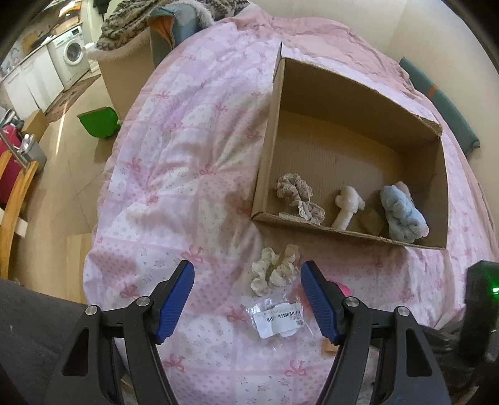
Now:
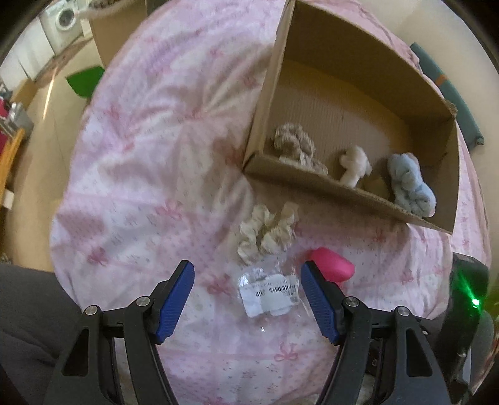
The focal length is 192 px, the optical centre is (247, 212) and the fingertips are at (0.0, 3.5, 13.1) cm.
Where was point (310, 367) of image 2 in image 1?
[318, 381]
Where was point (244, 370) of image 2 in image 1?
[259, 384]
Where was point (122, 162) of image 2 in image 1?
[148, 213]
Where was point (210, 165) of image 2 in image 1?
[224, 216]
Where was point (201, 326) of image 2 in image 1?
[222, 348]
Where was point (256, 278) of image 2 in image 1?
[267, 307]
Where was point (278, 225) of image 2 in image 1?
[282, 263]
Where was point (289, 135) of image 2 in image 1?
[289, 185]
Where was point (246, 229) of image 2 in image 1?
[257, 268]
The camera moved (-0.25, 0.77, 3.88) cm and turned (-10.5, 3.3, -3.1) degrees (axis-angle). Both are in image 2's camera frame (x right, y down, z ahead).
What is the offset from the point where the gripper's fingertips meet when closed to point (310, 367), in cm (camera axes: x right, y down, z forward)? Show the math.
Same point in image 1: (318, 381)
Lens distortion: too large to triangulate
Estimated depth ≈ 13.4 cm
Right of the camera ≈ 6.1 cm
Down from the camera ≈ 15.1 cm
Offset = (right, down, depth) - fingertips = (6.1, 15.1, 13.4) - (0.0, 3.5, 13.1) = (6.1, 11.6, 0.3) cm
Would the fingertips close on that exact spot? no
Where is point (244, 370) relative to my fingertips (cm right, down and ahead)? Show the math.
Same point in image 1: (259, 384)
Lens distortion: too large to triangulate
Estimated depth ≈ 12.5 cm
Right of the camera ≈ -0.2 cm
Down from the camera ≈ 13.8 cm
Offset = (right, down, depth) - fingertips = (-0.2, 13.8, 12.5) - (0.0, 3.5, 13.1) = (-0.2, 10.3, -0.6) cm
Would the fingertips close on that exact spot? no
